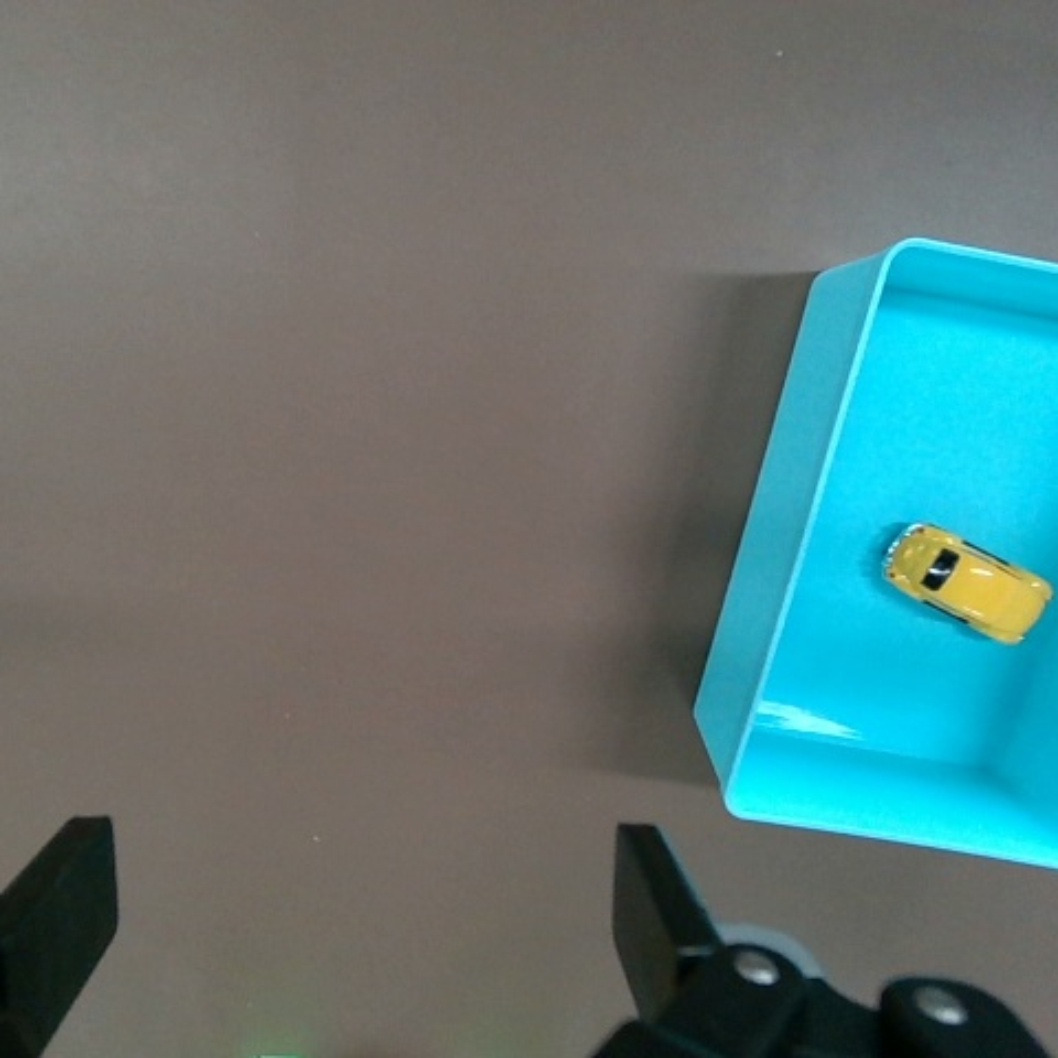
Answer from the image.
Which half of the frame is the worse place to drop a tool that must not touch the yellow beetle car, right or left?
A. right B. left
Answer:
A.
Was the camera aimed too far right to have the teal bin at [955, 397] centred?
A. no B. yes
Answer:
A.
